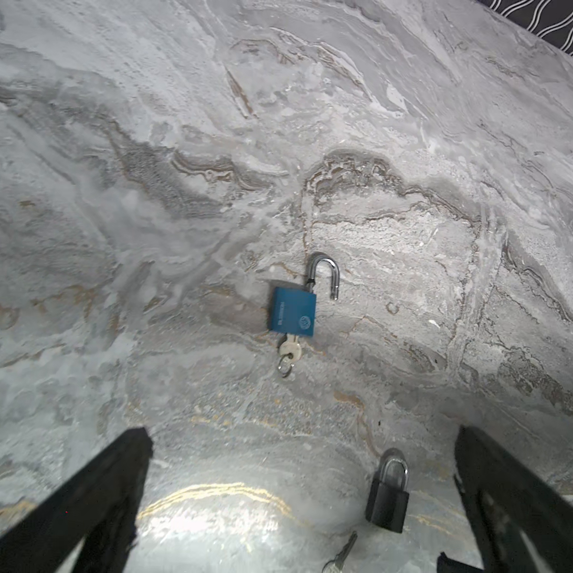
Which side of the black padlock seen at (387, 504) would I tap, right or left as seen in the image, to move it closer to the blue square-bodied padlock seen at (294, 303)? Right.
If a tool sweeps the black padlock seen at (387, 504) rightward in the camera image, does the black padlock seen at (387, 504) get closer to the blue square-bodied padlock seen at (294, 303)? No.
